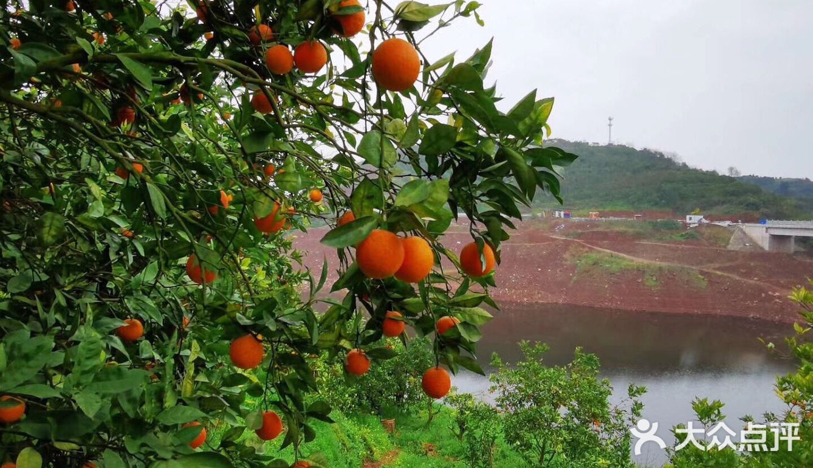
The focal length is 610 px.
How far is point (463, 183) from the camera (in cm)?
99.2
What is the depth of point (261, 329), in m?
1.226
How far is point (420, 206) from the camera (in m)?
0.812
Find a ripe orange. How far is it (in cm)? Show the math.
Location: (395, 65)
Edge pixels: (392, 37), (398, 90)
Apparent size = sqrt((398 - 392)**2 + (90 - 37)**2) = 53 px
True size ~ 7.7 cm
Distance from the camera = focal length * true size / apparent size = 610 * 7.7 / 53 = 88.6 cm
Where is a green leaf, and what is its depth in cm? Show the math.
Location: (350, 233)
Edge pixels: (324, 244), (377, 220)
Apparent size = sqrt((377 - 324)**2 + (244 - 220)**2) = 58 px
True size ~ 7.6 cm
Distance from the camera = focal length * true size / apparent size = 610 * 7.6 / 58 = 79.9 cm
